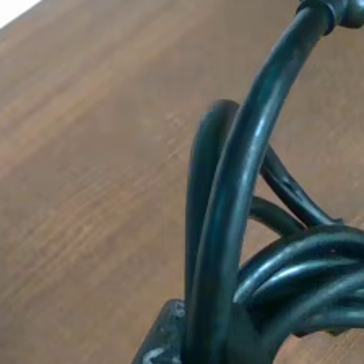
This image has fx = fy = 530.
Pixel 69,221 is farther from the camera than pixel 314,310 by 13 inches.
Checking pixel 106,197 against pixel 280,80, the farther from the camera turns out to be pixel 106,197.
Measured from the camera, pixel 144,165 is 18 inches away.
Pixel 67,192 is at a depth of 18 inches.
